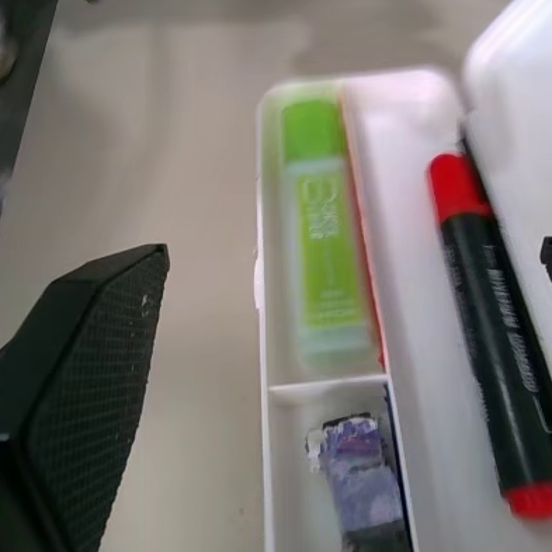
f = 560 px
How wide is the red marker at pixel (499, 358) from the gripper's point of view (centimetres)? about 2.2 cm
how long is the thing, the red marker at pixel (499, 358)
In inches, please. about 5.2 in
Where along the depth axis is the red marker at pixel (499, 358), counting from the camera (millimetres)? about 171 mm
